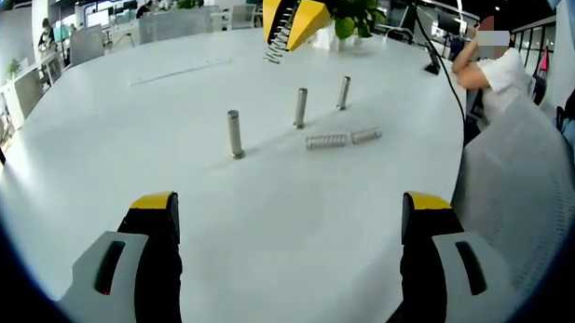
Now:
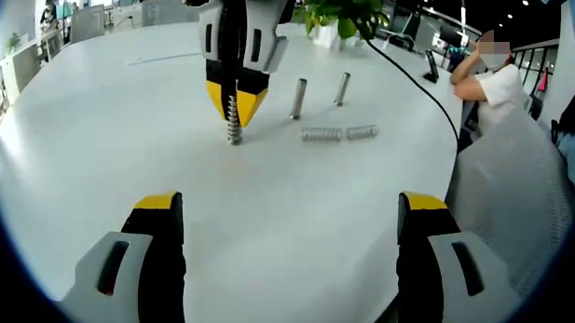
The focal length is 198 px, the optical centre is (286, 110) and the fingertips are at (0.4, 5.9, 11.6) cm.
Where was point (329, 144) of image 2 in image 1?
[334, 151]
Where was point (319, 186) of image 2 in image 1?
[325, 194]
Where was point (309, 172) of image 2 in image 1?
[315, 181]
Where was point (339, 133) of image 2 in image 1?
[343, 138]
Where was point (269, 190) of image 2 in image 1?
[275, 201]
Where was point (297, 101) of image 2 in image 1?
[299, 111]
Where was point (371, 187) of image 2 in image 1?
[376, 191]
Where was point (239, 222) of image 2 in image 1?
[246, 235]
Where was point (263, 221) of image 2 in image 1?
[269, 232]
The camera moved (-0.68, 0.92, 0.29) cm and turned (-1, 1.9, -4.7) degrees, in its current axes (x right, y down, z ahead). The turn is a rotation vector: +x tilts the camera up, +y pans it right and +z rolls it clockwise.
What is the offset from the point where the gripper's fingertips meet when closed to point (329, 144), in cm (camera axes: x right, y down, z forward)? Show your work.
Match in image 1: (334, 151)
Lens distortion: small
With the camera's turn undone = (334, 151) rotated by (1, -1.9, 4.7) degrees = (324, 151)
Shift in y = 151 − 144 = 7 px, too small to triangulate
Depth ≈ 24.1 cm
Right of the camera ≈ 5.4 cm
Down from the camera ≈ 4.2 cm
Offset = (right, down, depth) − fingertips = (5.4, 4.2, 24.1) − (0.4, 5.9, 11.6) = (5.0, -1.7, 12.5) cm
Between the fingers? no
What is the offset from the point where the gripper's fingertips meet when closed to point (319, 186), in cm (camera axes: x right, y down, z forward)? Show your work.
Match in image 1: (325, 194)
Lens distortion: small
With the camera's turn undone = (325, 194) rotated by (1, -1.9, 4.7) degrees = (311, 192)
Shift in x = 311 − 319 = -8 px, too small to triangulate
Depth ≈ 18.2 cm
Right of the camera ≈ 3.2 cm
Down from the camera ≈ 7.4 cm
Offset = (right, down, depth) − fingertips = (3.2, 7.4, 18.2) − (0.4, 5.9, 11.6) = (2.8, 1.5, 6.6) cm
Between the fingers? no
